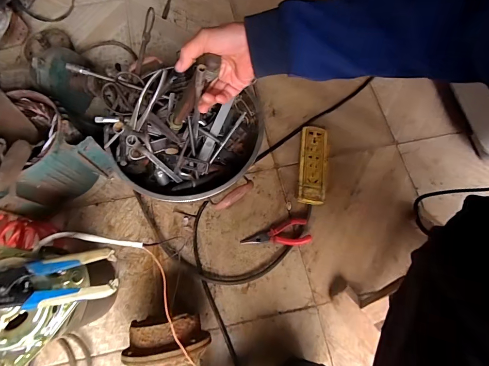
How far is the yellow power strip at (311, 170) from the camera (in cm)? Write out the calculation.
Edge pixels: (315, 126), (311, 205)
Physical size parallel to the image plane ≈ 18.4 cm
Size in pixels = √((315 − 311)² + (205 − 126)²) = 79 px
Focal length ≈ 310 px
Depth = focal length × physical size / size in pixels = 310 × 18.4 / 79 = 72.2 cm
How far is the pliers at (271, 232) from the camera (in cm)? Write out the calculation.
Edge pixels: (240, 241), (311, 241)
Physical size parallel to the image plane ≈ 15.3 cm
Size in pixels = 311 − 240 = 71 px
Depth = focal length × physical size / size in pixels = 310 × 15.3 / 71 = 66.8 cm
